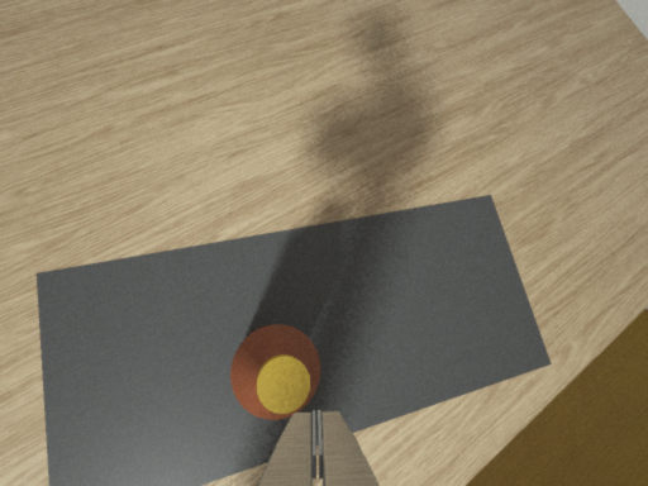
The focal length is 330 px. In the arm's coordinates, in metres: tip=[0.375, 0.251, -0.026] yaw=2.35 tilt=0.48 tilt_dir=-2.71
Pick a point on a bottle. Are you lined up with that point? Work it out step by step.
Bottle: pixel (277, 373)
Where the gripper would land: (298, 392)
Offset right in the image ≈ -0.011 m
Offset up in the image ≈ 0.011 m
Image right, in the arm's axes = (cos(yaw), sin(yaw)) = (cos(2.35), sin(2.35)) = (-0.703, 0.711)
Image up, in the arm's axes = (-sin(yaw), cos(yaw)) = (-0.711, -0.703)
Move = offset right × image right + offset up × image up = -0.011 × (-0.703, 0.711) + 0.011 × (-0.711, -0.703) = (0.000, -0.016) m
New position = tip + move = (0.375, 0.251) + (0.000, -0.016) = (0.375, 0.235) m
Distance to move = √(0.000² + (-0.016)²) = 0.016 m
Lined up (within 0.02 m)? 0.016 < 0.02, so yes
